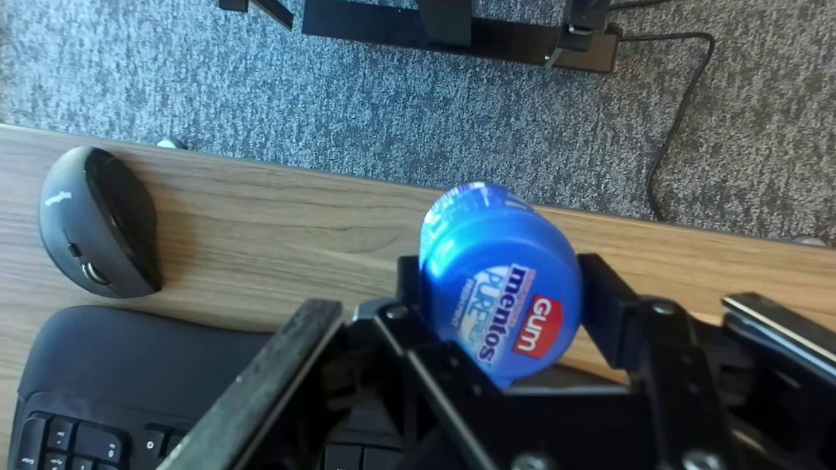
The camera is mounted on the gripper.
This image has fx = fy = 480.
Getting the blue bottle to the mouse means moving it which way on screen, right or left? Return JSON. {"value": "left"}
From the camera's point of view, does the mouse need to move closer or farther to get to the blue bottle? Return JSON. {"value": "closer"}
